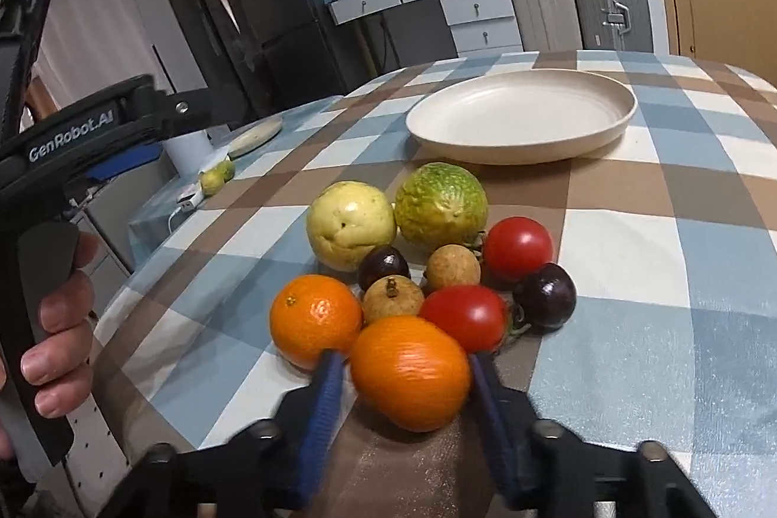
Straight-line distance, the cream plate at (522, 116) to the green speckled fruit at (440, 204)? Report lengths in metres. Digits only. 0.192
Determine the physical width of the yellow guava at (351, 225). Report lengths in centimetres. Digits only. 4.6
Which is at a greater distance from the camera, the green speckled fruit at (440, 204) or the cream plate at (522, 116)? cream plate
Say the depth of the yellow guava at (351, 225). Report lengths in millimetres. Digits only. 168
